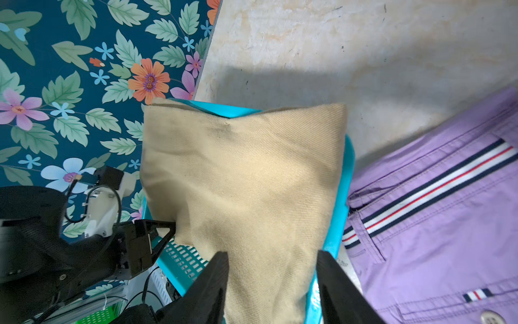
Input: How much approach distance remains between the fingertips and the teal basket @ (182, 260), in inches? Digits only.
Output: 5.2
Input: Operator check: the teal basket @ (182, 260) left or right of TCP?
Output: left
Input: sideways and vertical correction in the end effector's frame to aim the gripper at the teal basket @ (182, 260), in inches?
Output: left 5.3, down 7.2
